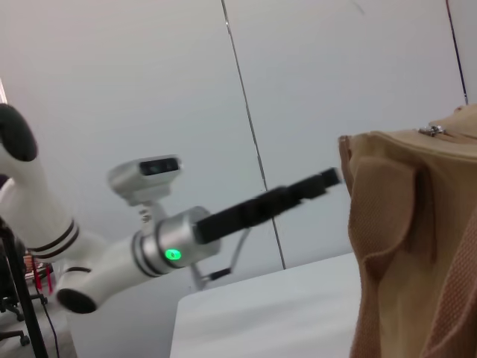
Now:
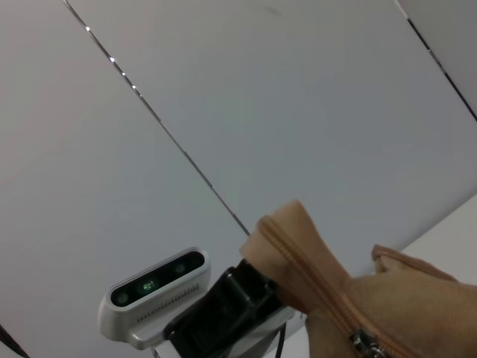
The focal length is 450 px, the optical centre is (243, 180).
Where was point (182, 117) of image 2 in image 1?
[258, 62]
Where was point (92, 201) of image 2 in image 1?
[157, 95]
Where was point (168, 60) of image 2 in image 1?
[268, 12]
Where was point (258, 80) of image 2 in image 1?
[329, 62]
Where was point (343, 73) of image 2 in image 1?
[397, 88]
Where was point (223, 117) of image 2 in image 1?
[290, 78]
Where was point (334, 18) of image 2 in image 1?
[409, 41]
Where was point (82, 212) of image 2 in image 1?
[144, 101]
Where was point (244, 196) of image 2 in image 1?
[276, 149]
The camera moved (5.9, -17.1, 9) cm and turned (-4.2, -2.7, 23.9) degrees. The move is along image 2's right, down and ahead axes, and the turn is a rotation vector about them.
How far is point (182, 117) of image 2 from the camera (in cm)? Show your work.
Same point in image 1: (258, 62)
Lens distortion: small
With the camera's turn undone = (258, 62) rotated by (4.2, 2.7, -23.9) degrees = (222, 27)
Shift in y = 27 - 117 = -90 px
Pixels from centre = 27 - 180 = -153 px
Depth = (focal length * move down - pixels from centre * move ahead) / shift = (450 * (-17.1) - (-153) * 9) / (-90) = (-7695 - (-1377)) / (-90) = -6318 / (-90) = 70.2 cm
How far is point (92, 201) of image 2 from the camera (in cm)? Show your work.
Same point in image 1: (157, 95)
Lens distortion: small
With the camera's turn undone = (157, 95) rotated by (4.2, 2.7, -23.9) degrees = (143, 101)
Shift in y = 101 - 201 = -100 px
Pixels from centre = 101 - 180 = -79 px
Depth = (focal length * move down - pixels from centre * move ahead) / shift = (450 * (-17.1) - (-79) * 9) / (-100) = (-7695 - (-711)) / (-100) = -6984 / (-100) = 69.8 cm
